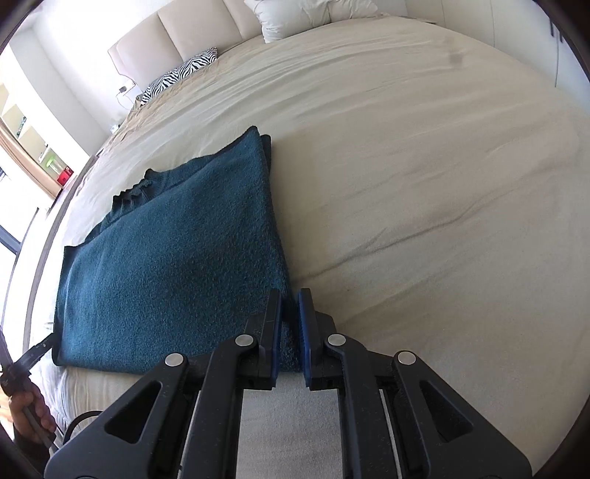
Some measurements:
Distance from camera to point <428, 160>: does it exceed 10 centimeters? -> Yes
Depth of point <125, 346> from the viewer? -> Depth: 16.4 centimeters.
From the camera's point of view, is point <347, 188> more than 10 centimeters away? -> Yes
